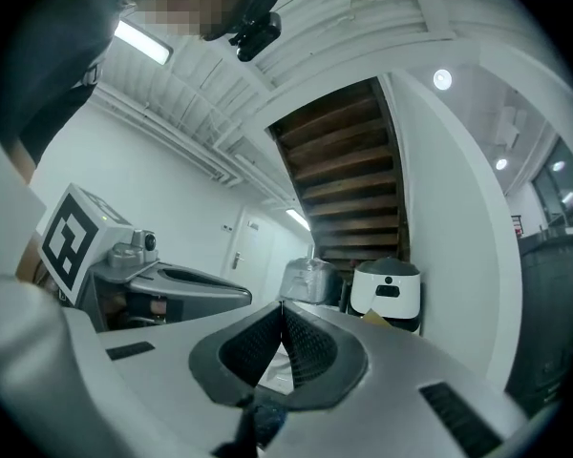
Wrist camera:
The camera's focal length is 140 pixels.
Please identify which of the point at column 279, row 246 and the point at column 159, row 224 is nearest the camera. Answer: point at column 159, row 224
How far does the point at column 266, row 126 lie from the point of view of this shot, in metres? Just the number. Answer: 1.41
Determine whether the point at column 190, row 115 is positioned at a distance of less than 3 meters from the camera. Answer: Yes
What's the spatial distance between the point at column 279, row 246 and the point at column 151, row 170, in metres? Just the number. Answer: 2.94
camera to the point at column 334, row 223 distance pls
Give it in metres. Just the number. Answer: 1.99
